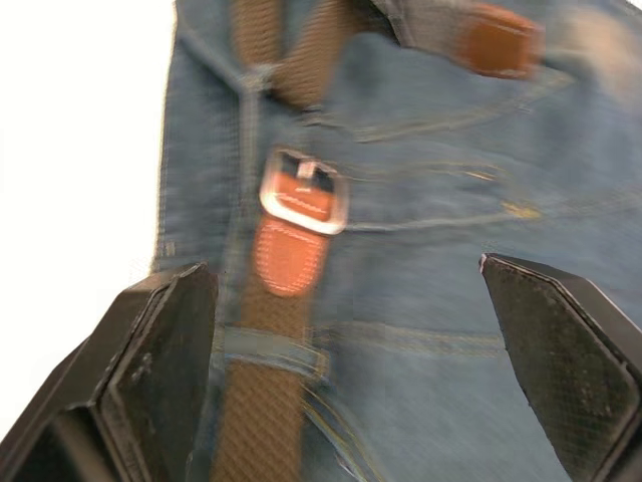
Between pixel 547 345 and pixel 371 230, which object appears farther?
pixel 371 230

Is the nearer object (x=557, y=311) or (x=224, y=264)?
(x=557, y=311)

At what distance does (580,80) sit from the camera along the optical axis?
28.3cm

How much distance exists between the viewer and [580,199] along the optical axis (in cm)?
24.6

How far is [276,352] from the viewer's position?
16.2 cm

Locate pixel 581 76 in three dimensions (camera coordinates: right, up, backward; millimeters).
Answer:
(192, 119, -285)

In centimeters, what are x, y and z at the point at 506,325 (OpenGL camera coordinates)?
(4.4, -2.1, -9.2)

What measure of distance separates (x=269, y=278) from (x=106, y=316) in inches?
4.22

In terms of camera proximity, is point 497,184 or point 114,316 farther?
point 497,184

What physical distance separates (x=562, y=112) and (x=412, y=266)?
17.0cm

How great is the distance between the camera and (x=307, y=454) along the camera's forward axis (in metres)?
0.154

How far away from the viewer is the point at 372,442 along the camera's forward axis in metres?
0.167

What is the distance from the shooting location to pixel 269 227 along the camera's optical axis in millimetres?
181

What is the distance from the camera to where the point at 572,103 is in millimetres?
273

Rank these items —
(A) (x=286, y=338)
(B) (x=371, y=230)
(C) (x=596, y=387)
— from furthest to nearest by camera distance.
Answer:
(B) (x=371, y=230) → (A) (x=286, y=338) → (C) (x=596, y=387)

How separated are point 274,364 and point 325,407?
0.028m

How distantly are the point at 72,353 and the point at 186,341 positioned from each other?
0.067ft

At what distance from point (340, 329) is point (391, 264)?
46 millimetres

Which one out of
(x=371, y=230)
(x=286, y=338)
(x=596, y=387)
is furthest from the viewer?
(x=371, y=230)

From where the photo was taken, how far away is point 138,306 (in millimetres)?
69

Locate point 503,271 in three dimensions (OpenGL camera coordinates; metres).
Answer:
(0.044, -0.008, -0.093)

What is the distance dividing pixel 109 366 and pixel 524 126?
0.939 feet

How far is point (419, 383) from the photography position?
0.185 m
